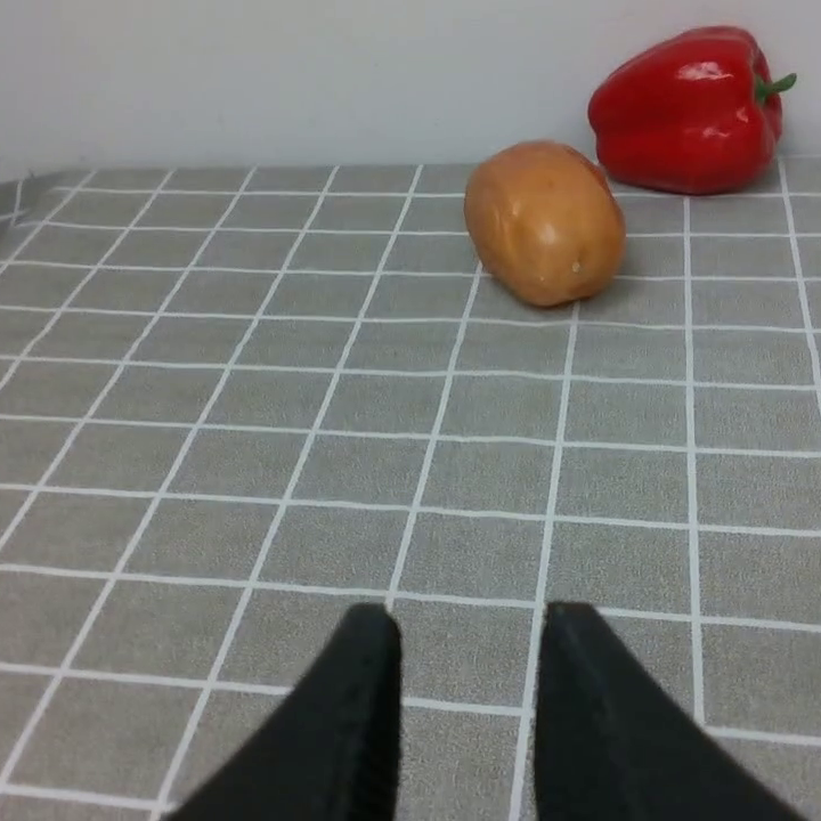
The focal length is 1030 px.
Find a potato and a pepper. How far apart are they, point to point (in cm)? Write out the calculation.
Potato: at (542, 209), depth ≈ 40.9 cm
Pepper: at (684, 115), depth ≈ 47.7 cm
Difference across the image ≈ 9.2 cm
Depth difference = 47.7 − 40.9 = 6.8 cm
Distance = √(difference across the image² + depth difference²) = √(9.2² + 6.8²) = 11.4 cm
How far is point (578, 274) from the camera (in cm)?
41.3
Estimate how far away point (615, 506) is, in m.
0.342
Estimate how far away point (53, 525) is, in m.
0.355
